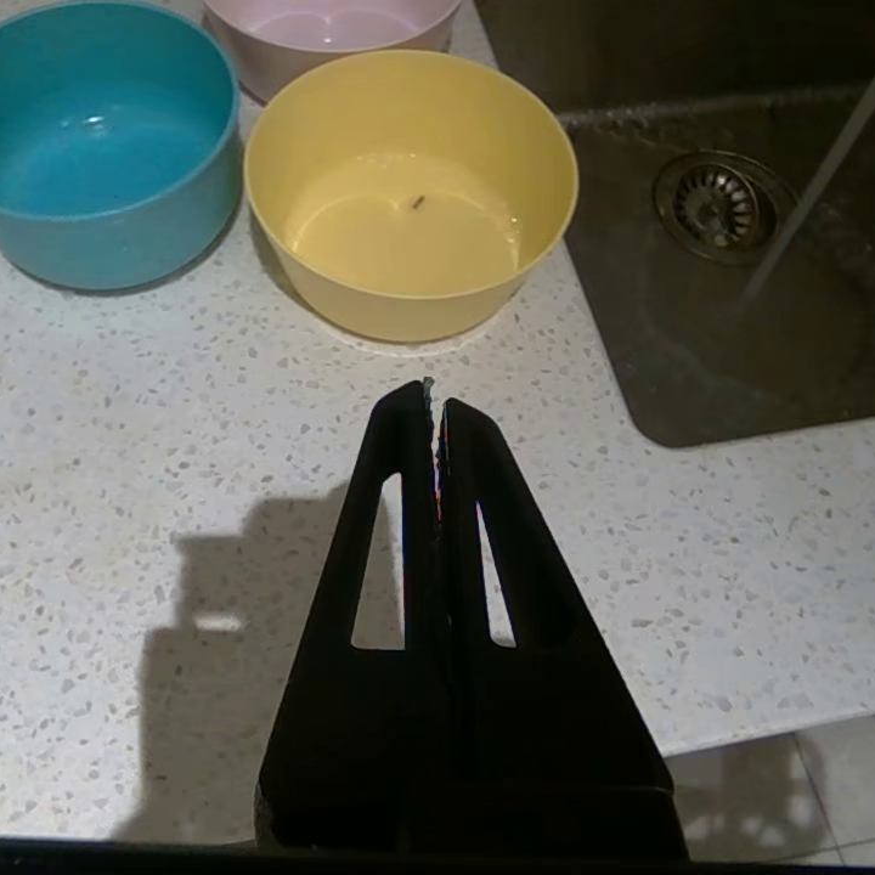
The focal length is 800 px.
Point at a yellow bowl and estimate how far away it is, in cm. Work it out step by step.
Location: (410, 195)
Endpoints: (304, 301), (499, 73)
Apparent size = sqrt((499 - 304)^2 + (301 - 73)^2) = 300 px
Physical size ≈ 11.9 cm
Distance = focal length * physical size / apparent size = 800 * 11.9 / 300 = 31.7 cm
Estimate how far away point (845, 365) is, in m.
0.312
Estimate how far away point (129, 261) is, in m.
0.294
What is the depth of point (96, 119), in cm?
34.2
